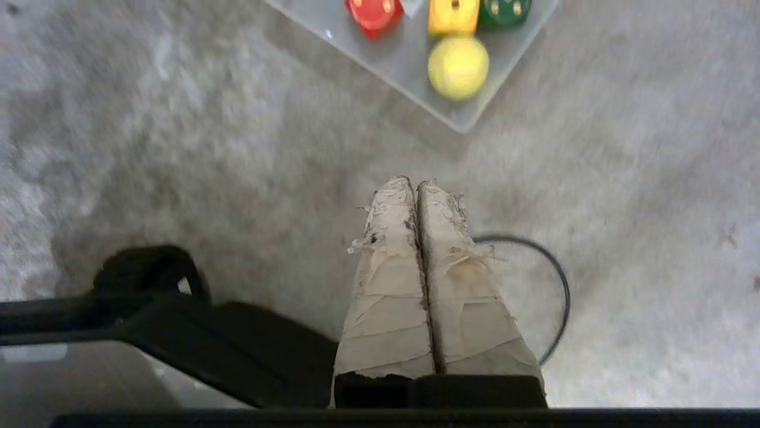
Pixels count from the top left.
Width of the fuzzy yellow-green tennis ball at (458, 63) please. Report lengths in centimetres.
6.2

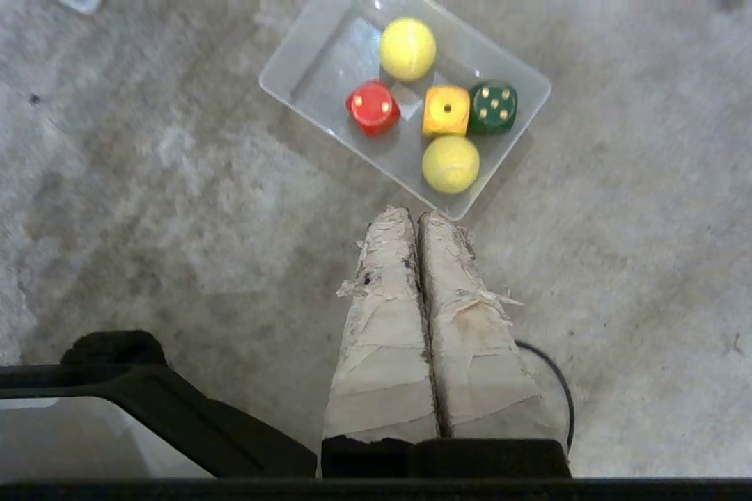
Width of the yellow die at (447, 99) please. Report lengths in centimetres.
5.0

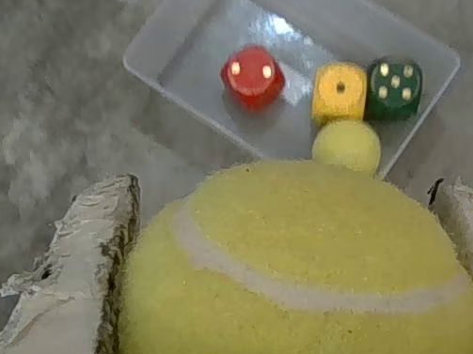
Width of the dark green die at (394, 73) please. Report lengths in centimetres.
5.0

